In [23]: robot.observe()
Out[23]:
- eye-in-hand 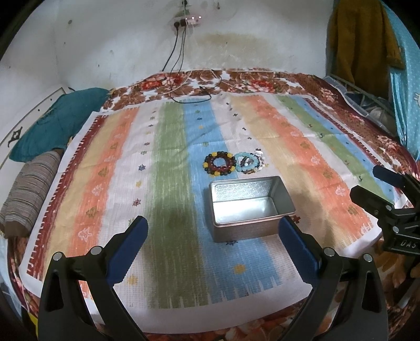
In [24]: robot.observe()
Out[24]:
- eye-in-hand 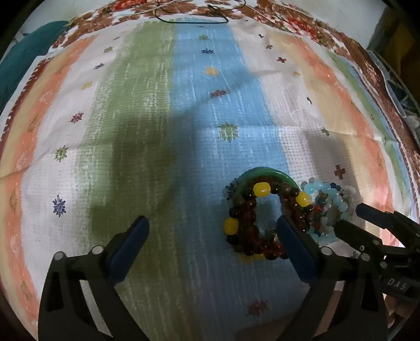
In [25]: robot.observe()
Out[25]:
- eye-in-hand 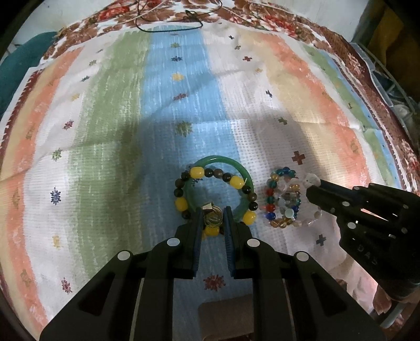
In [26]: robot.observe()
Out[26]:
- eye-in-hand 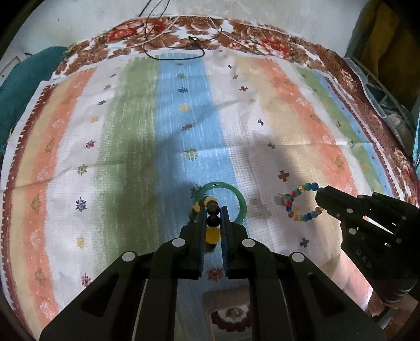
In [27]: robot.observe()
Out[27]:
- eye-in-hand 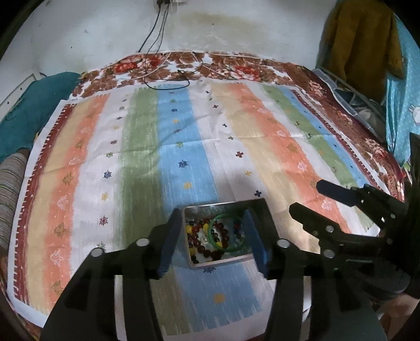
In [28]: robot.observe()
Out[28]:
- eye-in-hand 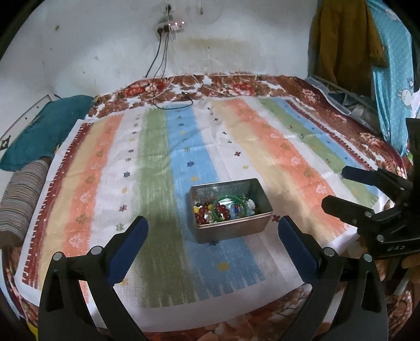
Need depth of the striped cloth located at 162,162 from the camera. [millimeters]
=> Approximately 450 mm.
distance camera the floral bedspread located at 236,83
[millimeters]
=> It's roughly 920 mm from the lens.
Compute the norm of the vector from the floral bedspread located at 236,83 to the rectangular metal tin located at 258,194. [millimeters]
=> It comes to 863 mm.
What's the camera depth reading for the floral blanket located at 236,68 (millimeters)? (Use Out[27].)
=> Estimated at 762 mm.
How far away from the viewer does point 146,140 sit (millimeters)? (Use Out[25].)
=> The depth is 178 mm.
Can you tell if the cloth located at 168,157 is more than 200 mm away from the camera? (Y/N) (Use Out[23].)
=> Y.
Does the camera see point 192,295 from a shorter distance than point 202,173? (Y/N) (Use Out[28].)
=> Y.
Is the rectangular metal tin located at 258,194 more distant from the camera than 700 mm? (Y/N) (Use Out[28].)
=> N.
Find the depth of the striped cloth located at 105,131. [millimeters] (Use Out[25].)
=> Estimated at 173 mm.
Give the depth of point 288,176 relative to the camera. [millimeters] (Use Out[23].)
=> 385 mm from the camera.
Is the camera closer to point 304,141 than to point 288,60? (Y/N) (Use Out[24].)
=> Y.
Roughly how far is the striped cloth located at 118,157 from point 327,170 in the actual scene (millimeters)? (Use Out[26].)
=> Estimated: 397 mm.
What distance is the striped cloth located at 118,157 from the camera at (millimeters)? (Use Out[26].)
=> That's 228 mm.
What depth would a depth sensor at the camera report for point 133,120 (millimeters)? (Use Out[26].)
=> Somewhere near 263 mm.
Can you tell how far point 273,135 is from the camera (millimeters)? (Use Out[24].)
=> 164 mm or so.
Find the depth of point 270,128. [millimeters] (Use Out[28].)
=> I'd estimate 610 mm.
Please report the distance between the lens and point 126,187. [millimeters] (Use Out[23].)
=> The camera is 365 mm from point 126,187.
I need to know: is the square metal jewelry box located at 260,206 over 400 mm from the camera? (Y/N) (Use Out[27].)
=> N.
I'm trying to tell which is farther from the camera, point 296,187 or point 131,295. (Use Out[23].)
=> Farther: point 296,187
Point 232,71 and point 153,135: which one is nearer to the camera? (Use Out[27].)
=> Point 153,135 is the nearer one.
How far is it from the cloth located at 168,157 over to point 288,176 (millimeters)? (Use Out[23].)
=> Approximately 330 mm.
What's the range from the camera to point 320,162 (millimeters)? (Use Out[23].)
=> Approximately 426 mm.
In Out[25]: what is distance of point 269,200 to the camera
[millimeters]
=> The camera is 173 mm from point 269,200.
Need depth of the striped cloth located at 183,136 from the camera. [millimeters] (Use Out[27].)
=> Around 421 mm.
